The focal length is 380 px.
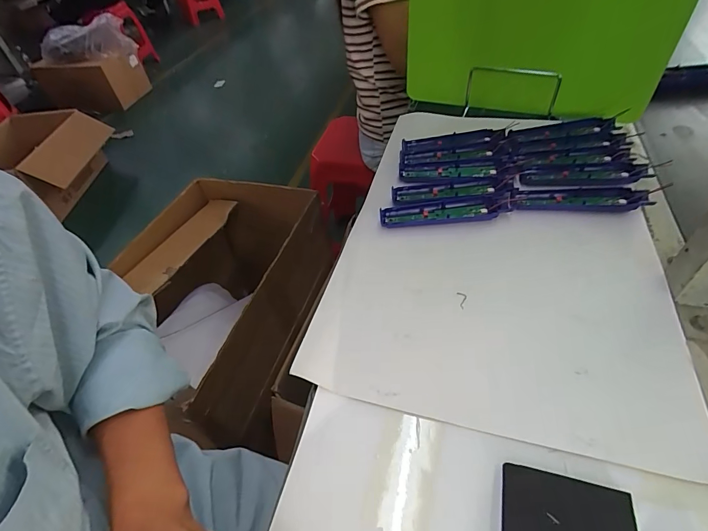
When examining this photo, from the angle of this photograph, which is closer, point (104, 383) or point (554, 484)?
point (554, 484)

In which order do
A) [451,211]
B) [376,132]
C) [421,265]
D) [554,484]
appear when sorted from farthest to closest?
[376,132] > [451,211] > [421,265] > [554,484]

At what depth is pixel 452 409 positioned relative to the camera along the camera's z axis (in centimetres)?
35.3

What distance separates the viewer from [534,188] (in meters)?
0.56

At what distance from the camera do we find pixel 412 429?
1.128ft

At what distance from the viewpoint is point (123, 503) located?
289mm

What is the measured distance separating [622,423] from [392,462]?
0.20 metres

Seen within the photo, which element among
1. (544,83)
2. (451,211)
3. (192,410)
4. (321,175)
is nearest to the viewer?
(451,211)

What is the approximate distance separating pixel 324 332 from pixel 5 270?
0.26 m

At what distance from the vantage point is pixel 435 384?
0.37 metres

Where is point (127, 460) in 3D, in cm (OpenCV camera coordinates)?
(-18.1, 15.6, 30.8)

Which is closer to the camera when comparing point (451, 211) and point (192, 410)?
point (451, 211)

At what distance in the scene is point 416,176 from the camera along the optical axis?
0.59m

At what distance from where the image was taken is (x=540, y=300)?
1.392ft

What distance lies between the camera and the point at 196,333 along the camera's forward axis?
2.914ft

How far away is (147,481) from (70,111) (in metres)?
2.51

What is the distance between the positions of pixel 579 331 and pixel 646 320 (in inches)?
2.76

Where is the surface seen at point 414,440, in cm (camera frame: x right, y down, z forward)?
(5.3, 15.4, 33.7)

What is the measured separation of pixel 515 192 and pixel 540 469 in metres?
0.36

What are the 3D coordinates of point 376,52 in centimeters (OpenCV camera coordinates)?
(5.5, -51.7, 93.2)

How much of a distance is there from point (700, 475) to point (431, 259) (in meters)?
0.30

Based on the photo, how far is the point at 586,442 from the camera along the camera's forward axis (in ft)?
1.07

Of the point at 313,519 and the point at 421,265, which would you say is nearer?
the point at 313,519
